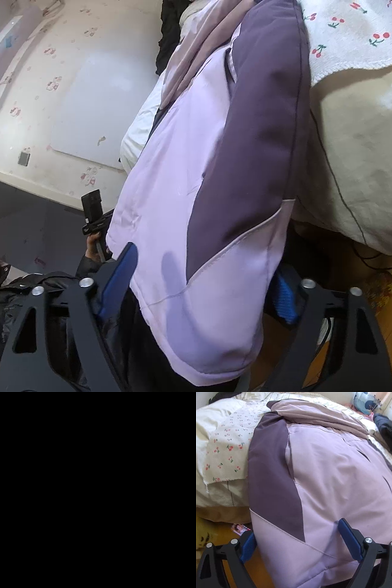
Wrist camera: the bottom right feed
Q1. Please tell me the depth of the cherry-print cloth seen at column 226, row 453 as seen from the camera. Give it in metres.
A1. 0.174 metres

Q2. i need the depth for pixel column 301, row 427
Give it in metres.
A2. 0.246 metres

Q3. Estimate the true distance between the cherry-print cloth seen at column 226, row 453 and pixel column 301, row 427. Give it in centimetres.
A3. 20.7 centimetres

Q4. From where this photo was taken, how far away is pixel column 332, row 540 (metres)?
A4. 0.095 metres

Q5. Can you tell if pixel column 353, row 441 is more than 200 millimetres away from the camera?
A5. yes

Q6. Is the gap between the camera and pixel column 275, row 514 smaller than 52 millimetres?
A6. no

